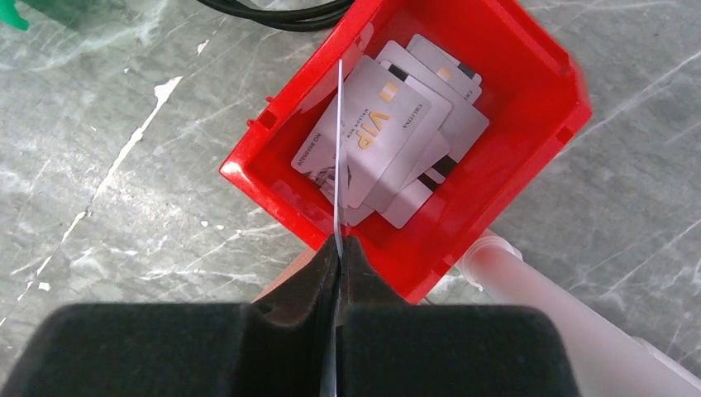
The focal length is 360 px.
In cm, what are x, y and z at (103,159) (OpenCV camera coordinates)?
(-17.0, -2.5, 23.8)

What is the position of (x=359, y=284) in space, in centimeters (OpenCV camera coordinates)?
(0.1, 2.2, 9.0)

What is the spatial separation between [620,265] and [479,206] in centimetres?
17.3

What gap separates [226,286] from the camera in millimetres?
258

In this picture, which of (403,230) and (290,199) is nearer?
(290,199)

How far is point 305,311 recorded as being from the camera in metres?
0.070

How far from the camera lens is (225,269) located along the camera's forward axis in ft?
0.841

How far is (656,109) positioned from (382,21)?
0.698 ft

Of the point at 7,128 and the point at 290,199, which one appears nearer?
the point at 290,199

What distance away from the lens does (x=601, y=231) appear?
269mm

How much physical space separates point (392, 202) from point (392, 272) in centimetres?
5.7

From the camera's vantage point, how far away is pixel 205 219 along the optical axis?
0.249 m

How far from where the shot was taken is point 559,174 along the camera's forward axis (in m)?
0.260

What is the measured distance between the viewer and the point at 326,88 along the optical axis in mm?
194

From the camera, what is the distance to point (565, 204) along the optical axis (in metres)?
0.264

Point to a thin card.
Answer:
(339, 141)

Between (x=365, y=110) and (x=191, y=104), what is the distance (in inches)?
4.54

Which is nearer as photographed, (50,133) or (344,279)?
(344,279)
